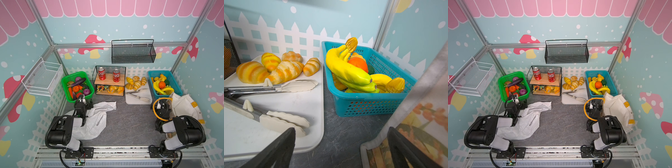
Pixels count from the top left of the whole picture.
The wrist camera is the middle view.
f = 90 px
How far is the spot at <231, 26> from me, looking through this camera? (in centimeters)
The depth is 37.4 cm.
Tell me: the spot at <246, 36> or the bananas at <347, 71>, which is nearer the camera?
the bananas at <347, 71>
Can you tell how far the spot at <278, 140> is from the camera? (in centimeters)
Roughly 7.8 cm from the viewpoint.
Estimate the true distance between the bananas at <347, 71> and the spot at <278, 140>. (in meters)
0.130 m or so.
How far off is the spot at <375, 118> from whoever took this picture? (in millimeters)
263 mm from the camera.
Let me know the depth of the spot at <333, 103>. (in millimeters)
282 mm, roughly.
